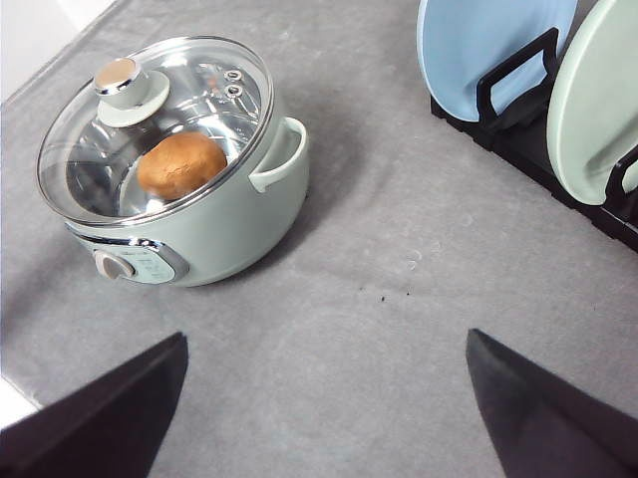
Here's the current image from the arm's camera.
Q1. In a left-to-right scan of the image, is the lid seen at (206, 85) met before or after the midpoint?
A1. before

Q2. Pushed sideways the long way to the frame's border, which border does the lid hit, left or right?
A2. right

